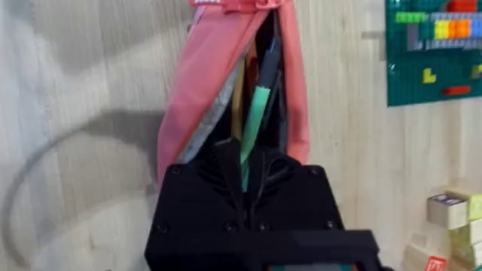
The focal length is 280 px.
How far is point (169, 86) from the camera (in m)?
0.25
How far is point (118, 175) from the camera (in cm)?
24.5
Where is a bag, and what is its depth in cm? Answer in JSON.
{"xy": [213, 71], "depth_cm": 17.7}
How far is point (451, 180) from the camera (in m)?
0.36
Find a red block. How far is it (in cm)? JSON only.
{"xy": [456, 90], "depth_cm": 33.3}
